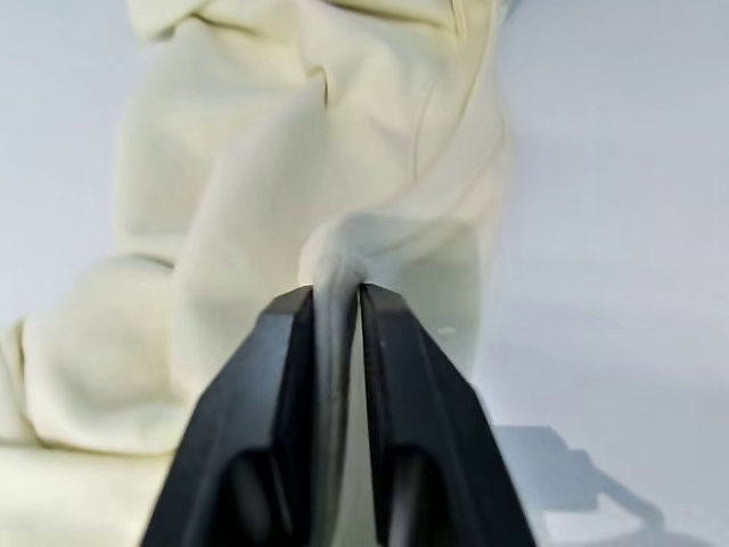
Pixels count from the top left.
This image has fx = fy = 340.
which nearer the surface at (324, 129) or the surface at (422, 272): The surface at (422, 272)
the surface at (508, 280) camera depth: 0.135 m
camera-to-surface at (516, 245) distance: 0.139 m
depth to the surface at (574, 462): 0.116 m
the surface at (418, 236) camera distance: 0.121 m
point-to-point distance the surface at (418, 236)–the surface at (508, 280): 0.043 m
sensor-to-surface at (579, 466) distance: 0.115 m
